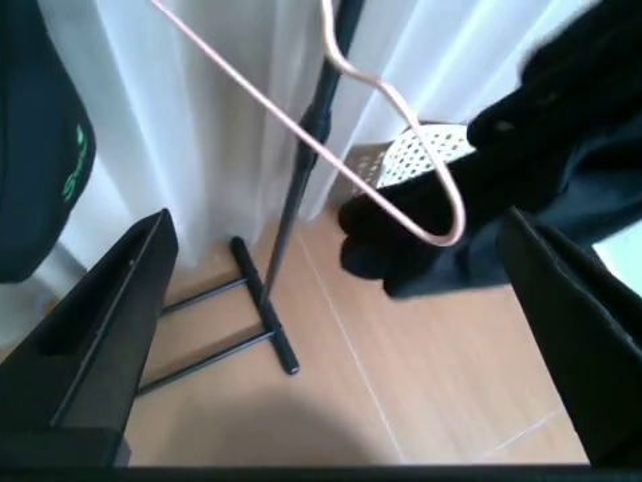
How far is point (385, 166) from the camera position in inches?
47.68

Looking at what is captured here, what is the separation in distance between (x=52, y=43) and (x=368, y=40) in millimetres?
451

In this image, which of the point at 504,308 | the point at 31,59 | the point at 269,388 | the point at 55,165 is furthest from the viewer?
the point at 504,308

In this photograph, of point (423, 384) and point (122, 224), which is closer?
point (122, 224)

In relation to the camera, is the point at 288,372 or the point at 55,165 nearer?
the point at 55,165

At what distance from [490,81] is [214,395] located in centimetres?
102.2

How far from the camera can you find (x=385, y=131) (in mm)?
1091

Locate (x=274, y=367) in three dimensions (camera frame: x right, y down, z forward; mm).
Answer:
(-124, 338, 1165)

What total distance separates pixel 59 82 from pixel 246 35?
0.242 meters

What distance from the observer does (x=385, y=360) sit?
123.0 centimetres

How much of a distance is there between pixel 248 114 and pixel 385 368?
2.651 feet

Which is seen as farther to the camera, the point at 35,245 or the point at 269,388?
the point at 269,388

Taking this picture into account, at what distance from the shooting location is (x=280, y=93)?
2.557 feet

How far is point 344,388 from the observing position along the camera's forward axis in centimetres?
117.7

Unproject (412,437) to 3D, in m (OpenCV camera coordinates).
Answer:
(0.241, 0.518, 1.160)

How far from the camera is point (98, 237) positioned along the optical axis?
866 mm

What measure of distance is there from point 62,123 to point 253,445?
884 millimetres

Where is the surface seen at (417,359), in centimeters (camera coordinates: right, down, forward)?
(27.3, 33.6, 124.7)

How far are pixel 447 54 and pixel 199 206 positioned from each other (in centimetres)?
61.2

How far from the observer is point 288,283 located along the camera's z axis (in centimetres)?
126.8

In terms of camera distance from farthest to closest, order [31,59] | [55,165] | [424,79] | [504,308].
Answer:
[504,308] > [424,79] > [55,165] > [31,59]

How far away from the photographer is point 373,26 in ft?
2.223

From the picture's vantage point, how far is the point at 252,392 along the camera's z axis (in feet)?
3.706
